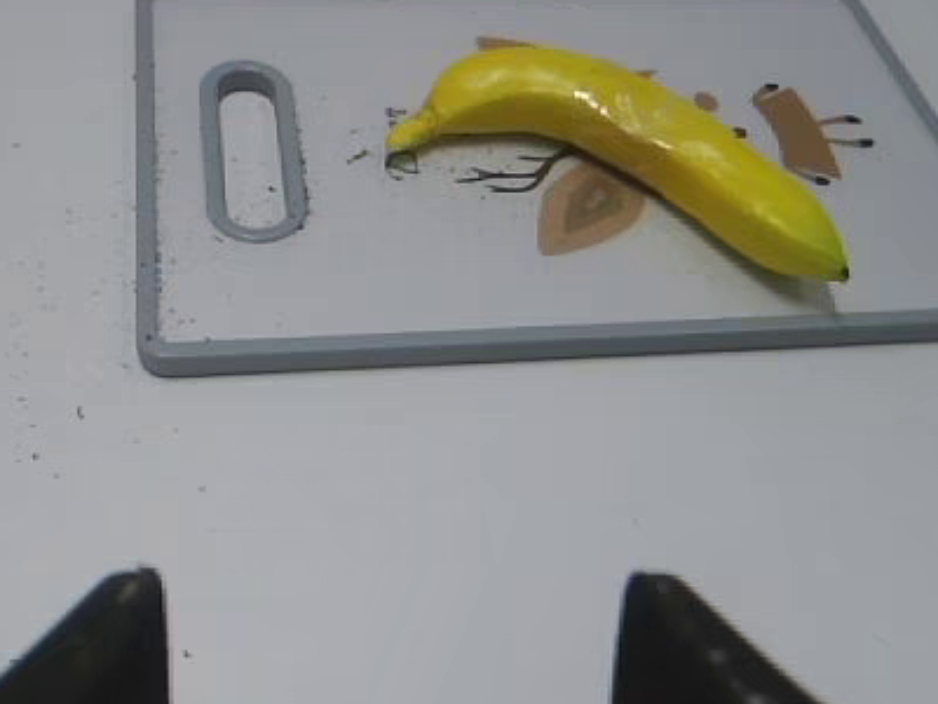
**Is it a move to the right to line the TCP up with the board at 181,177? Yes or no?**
No.

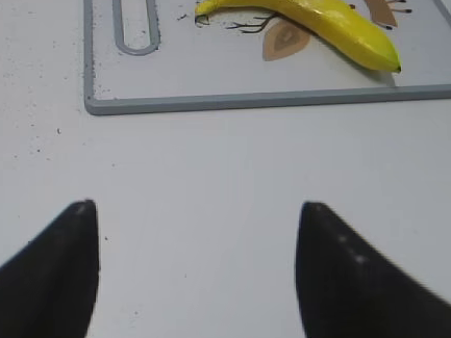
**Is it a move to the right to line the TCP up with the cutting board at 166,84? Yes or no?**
No.

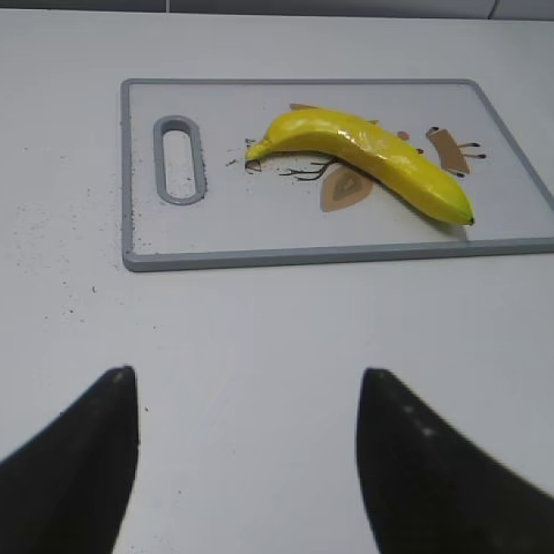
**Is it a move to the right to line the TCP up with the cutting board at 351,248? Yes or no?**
Yes.

